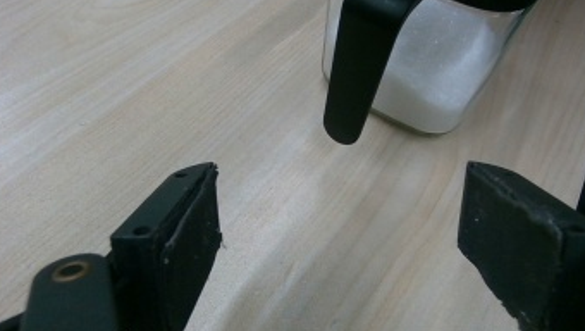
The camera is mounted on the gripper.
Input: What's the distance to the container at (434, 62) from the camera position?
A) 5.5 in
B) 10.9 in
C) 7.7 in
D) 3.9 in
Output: A
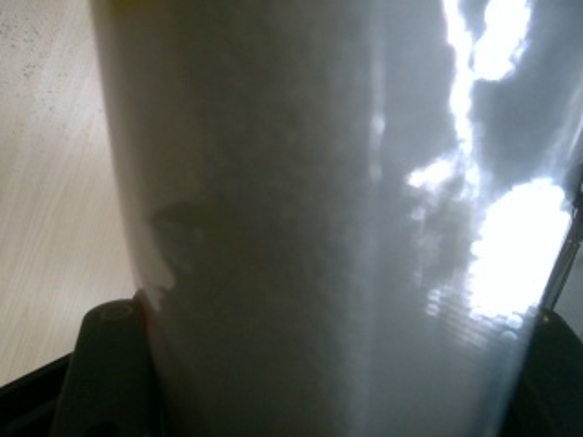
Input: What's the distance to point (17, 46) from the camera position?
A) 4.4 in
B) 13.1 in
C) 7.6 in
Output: C
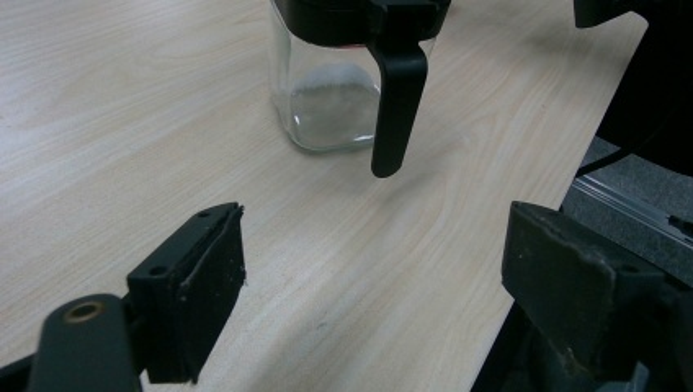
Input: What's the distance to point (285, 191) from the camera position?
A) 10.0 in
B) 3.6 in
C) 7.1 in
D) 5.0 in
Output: C
